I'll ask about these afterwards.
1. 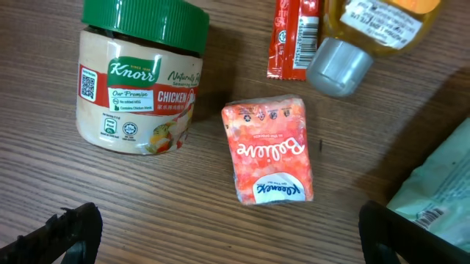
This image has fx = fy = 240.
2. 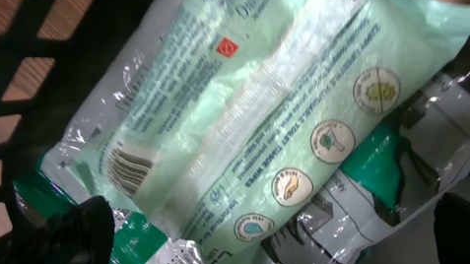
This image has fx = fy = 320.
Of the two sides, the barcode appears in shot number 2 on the left.
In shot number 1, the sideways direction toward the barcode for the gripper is right.
